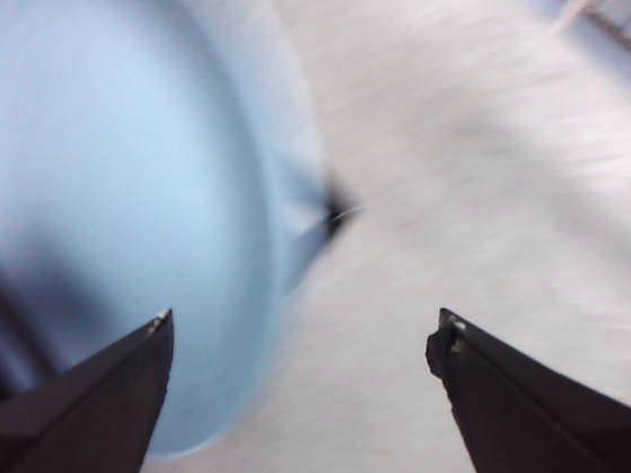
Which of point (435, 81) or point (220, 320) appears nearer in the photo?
point (220, 320)

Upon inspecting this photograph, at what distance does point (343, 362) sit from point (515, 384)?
0.225 meters

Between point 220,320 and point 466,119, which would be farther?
point 466,119

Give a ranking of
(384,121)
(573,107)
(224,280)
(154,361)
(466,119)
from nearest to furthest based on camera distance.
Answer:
(154,361) < (224,280) < (384,121) < (466,119) < (573,107)

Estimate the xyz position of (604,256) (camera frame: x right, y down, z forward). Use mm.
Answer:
(256, 18, 461)

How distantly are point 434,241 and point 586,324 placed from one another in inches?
5.38

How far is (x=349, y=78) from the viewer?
0.463 metres

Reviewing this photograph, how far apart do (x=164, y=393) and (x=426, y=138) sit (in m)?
0.383

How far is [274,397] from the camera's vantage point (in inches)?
11.29

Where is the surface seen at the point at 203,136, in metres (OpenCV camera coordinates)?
(-0.045, -0.040, 0.204)

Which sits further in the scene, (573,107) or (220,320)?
(573,107)

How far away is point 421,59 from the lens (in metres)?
0.523

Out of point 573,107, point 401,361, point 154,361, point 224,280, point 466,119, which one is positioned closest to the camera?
point 154,361

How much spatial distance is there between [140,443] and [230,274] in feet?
0.336

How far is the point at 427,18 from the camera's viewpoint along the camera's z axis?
56.9 cm

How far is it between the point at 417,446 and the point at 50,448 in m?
0.261

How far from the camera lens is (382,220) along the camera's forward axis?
0.387m

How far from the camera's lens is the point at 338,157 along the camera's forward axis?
15.93 inches

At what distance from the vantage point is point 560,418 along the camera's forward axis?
3.24 inches

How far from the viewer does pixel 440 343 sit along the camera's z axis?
13.1cm

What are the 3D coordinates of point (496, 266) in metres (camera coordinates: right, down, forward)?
(0.141, 0.024, 0.405)

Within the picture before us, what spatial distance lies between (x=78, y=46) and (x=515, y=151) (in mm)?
407

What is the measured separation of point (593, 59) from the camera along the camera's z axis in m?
0.675
